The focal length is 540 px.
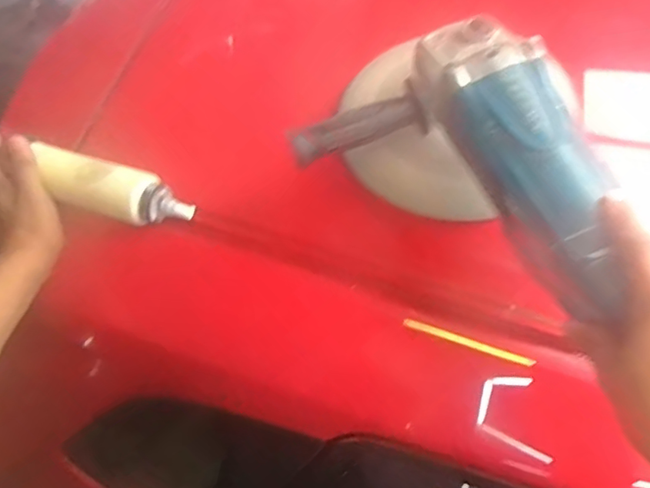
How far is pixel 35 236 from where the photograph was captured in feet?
1.836

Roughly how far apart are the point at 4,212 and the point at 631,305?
0.566 m

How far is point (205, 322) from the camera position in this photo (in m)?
0.568

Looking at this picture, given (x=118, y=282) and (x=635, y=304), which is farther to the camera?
(x=118, y=282)

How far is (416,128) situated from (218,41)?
1.106 feet

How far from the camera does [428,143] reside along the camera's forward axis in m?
0.547

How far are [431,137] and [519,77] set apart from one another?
0.452 ft

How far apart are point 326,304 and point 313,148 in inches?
6.22

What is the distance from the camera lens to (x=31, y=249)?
0.556m

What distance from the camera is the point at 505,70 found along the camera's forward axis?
420 millimetres

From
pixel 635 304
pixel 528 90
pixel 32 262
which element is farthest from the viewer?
pixel 32 262

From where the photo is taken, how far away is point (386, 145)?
549 mm

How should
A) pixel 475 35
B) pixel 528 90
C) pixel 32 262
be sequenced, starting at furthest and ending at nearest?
1. pixel 32 262
2. pixel 475 35
3. pixel 528 90

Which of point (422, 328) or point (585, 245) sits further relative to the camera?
point (422, 328)

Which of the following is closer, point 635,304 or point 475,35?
point 635,304

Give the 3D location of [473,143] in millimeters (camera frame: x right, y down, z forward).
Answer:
(116, -78, 423)

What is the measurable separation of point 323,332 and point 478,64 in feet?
0.909

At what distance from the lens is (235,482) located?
39.92 inches

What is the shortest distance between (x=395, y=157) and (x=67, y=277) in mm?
376

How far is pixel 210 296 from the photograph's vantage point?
563mm

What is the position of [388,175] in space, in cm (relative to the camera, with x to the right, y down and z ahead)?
(6.6, -7.1, 56.1)

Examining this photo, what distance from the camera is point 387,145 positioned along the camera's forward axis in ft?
1.798

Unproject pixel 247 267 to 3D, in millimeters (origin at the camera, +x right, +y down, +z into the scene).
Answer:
(-79, 24, 554)
